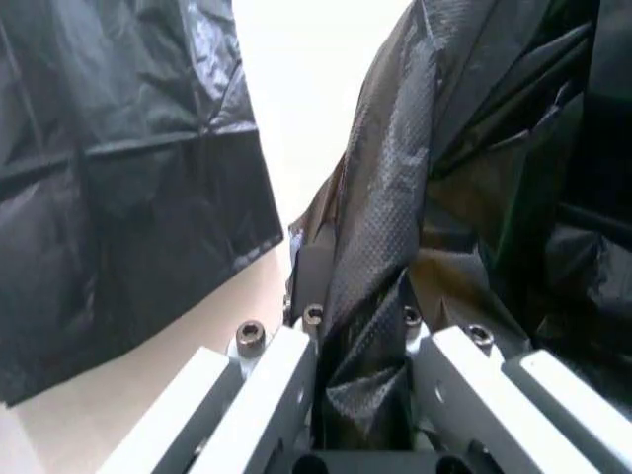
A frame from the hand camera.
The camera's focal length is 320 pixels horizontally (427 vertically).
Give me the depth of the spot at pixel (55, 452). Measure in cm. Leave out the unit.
28.8
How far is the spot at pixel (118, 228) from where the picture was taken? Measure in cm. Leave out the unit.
25.2
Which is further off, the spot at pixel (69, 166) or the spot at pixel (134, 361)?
spot at pixel (134, 361)
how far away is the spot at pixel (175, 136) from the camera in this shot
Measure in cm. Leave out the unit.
29.6
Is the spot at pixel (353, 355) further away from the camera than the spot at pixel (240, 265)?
no
